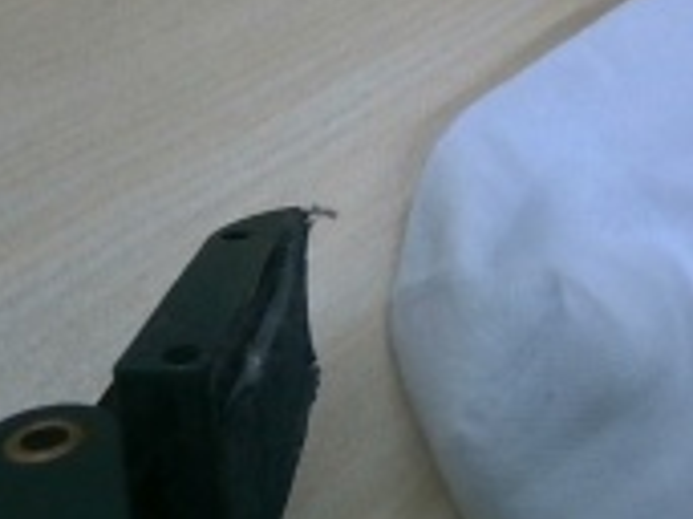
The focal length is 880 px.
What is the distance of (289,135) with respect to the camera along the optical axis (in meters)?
0.154

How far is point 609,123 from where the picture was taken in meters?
0.167

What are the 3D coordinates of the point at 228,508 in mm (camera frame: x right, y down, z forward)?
(-9, 19, 70)

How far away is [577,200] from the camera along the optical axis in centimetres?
15.8

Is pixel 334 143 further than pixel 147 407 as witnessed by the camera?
Yes

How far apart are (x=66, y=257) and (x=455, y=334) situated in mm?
61

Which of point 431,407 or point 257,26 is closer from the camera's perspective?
point 431,407

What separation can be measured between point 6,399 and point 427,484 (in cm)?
6.1

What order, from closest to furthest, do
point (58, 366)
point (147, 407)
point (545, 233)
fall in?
point (147, 407), point (58, 366), point (545, 233)

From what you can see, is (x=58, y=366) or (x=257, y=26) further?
(x=257, y=26)

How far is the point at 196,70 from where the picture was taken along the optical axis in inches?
6.14

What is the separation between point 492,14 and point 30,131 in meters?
0.089

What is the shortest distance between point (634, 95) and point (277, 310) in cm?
11.6

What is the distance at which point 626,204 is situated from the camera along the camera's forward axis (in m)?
0.160

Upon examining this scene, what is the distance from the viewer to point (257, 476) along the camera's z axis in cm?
7.5

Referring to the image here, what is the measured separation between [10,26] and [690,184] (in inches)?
4.97

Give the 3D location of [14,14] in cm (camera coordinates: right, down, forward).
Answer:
(-5.5, -4.2, 15.4)

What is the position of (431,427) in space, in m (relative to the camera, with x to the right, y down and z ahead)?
(0.013, 0.026, 0.137)

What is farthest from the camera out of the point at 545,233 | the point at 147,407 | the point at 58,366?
the point at 545,233

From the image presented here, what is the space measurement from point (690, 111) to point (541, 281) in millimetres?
57

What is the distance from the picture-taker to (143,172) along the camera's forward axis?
14.7 centimetres

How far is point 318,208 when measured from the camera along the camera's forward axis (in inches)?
5.86

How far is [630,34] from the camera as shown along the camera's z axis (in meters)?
0.178
